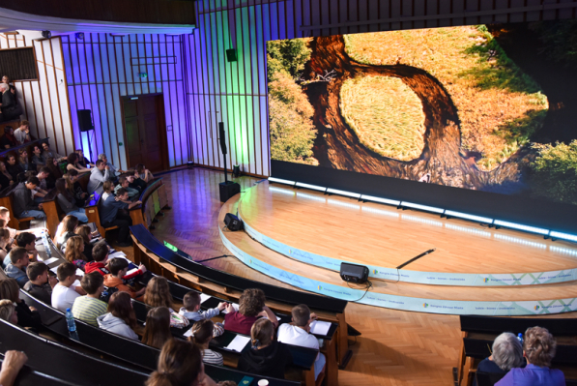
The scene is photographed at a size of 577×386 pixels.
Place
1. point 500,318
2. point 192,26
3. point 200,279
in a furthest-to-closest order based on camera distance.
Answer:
point 192,26
point 200,279
point 500,318

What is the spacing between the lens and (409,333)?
5126mm

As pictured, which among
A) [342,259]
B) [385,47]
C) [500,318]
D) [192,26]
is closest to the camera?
[500,318]

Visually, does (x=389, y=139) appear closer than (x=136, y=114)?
Yes

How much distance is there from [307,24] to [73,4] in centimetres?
444

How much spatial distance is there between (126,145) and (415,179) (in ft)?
23.2

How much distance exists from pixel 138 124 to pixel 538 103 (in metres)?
8.87

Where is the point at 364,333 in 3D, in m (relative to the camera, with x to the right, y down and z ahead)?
(0.84, 1.54, 5.13)

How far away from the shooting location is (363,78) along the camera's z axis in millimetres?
7976

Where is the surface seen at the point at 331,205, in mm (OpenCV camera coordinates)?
(776, 227, 8370)

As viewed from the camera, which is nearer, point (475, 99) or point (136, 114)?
point (475, 99)

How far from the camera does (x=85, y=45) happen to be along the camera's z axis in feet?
33.4

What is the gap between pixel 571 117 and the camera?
6.16 m

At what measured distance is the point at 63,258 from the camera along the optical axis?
498 cm

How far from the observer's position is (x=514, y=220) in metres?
6.91

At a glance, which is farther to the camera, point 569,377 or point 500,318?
point 500,318

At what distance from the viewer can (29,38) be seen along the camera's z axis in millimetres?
9811

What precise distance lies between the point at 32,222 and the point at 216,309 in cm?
416

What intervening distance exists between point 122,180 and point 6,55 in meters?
4.98

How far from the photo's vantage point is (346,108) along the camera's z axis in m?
8.33

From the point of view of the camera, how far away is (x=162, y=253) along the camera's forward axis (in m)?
5.56

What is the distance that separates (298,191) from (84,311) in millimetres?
6206

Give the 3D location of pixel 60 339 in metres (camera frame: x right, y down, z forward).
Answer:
(-1.54, 0.99, 3.05)
